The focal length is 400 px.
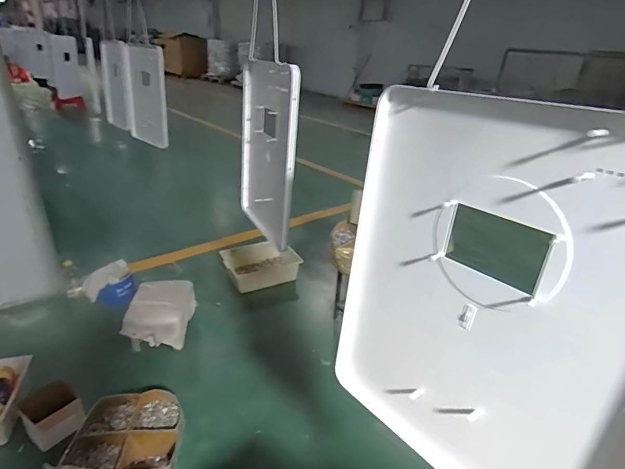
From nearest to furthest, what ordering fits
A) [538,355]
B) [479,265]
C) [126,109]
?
[538,355], [479,265], [126,109]

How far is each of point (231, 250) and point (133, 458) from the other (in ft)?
3.867

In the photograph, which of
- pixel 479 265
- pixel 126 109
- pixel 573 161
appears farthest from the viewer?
pixel 126 109

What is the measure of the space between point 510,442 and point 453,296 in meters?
0.200

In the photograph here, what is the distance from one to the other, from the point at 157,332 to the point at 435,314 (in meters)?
1.242

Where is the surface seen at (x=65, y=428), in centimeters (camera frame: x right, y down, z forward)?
(-72.1, 56.6, 116.2)

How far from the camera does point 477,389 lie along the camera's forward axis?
0.559 m

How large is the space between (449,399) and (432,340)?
3.36 inches

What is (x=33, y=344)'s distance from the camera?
1.543m

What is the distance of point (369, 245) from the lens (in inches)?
22.70

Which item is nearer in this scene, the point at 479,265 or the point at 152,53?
the point at 479,265

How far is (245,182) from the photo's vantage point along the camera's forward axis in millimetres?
1311

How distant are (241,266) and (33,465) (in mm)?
1178

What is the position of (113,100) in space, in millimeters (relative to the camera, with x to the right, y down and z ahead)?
(-1262, -847, 2516)

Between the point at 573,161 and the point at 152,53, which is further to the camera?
the point at 152,53

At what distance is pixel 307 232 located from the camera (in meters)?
2.521

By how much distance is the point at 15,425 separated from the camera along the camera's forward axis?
3.880ft

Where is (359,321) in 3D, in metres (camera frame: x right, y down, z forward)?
(0.072, 0.133, 0.610)

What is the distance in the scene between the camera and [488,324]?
1.814 feet

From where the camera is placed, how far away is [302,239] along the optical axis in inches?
99.56

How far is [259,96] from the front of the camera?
1147 mm

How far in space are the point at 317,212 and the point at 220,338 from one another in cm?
105.5

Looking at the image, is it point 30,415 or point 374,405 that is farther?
point 30,415
